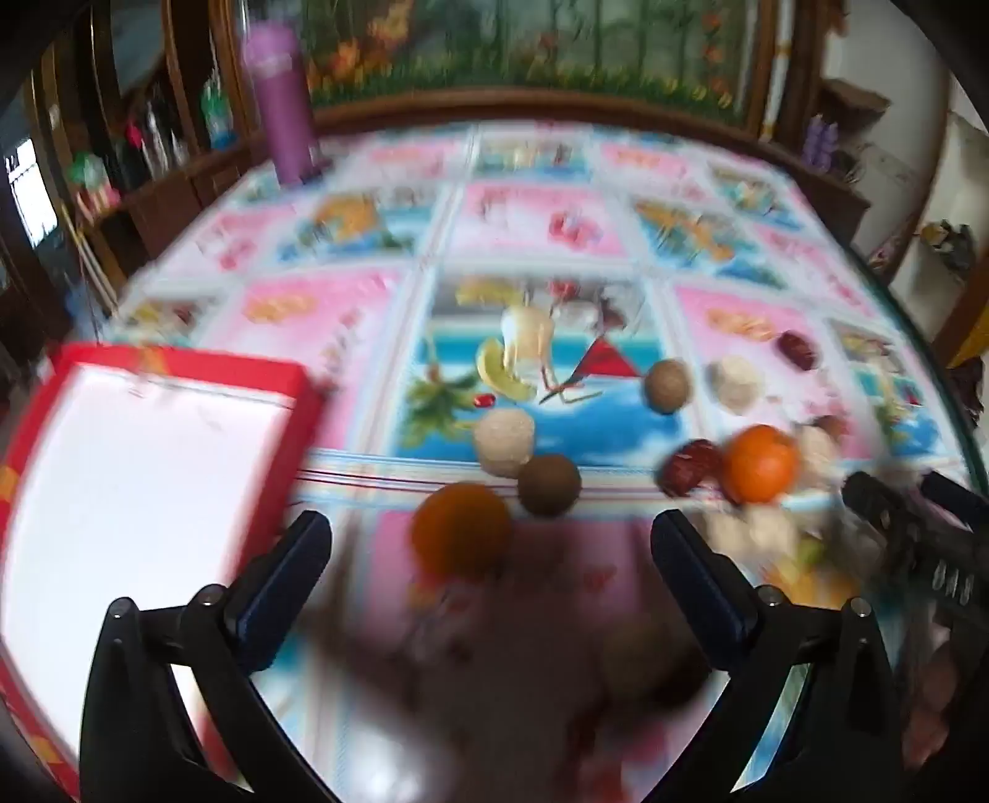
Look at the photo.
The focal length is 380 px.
Question: Suppose a depth-based mist overlay is applied to the picture. Which of the purple bottle at pixel <290, 143> or the round brown nut at pixel <551, 478> would be hidden less by the mist?
Answer: the round brown nut

Question: Which side of the purple bottle at pixel <290, 143>, left or right as the camera sees it, would you poke so that it slides closer to the round brown nut at pixel <551, 478>?
Answer: left

Question: In a left-right mirrored copy of this photo, which side shows the purple bottle at pixel <290, 143>, left or right?
Answer: right

Question: If the camera may only move in a straight line, which of the purple bottle at pixel <290, 143> or the round brown nut at pixel <551, 478> is the longer trip to bump?
Answer: the purple bottle

